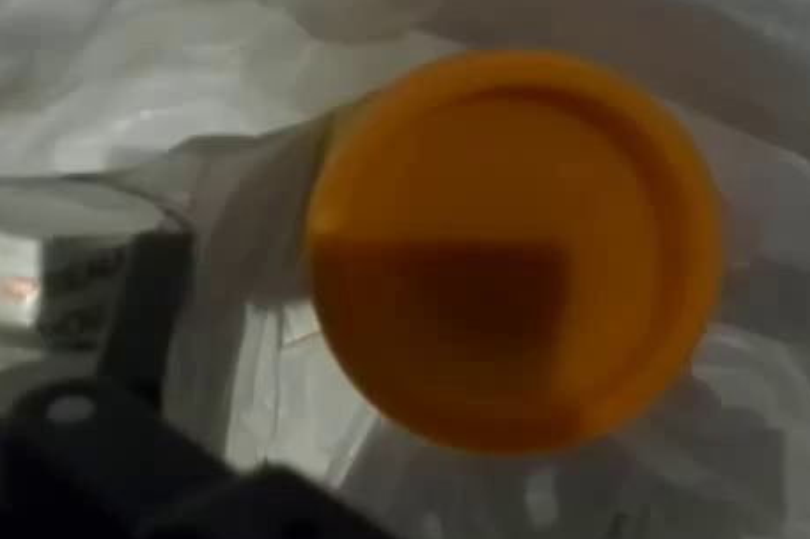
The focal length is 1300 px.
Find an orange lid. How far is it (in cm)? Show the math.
Position in the image: (518, 252)
Edges: (303, 253), (722, 253)
Size in the image = 722 - 303 = 419 px
Actual size ≈ 5.1 cm
Depth = focal length · actual size / size in the image = 1300 · 5.1 / 419 = 15.8 cm
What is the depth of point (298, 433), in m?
0.21
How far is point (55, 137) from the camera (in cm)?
18.1
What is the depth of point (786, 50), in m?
0.15
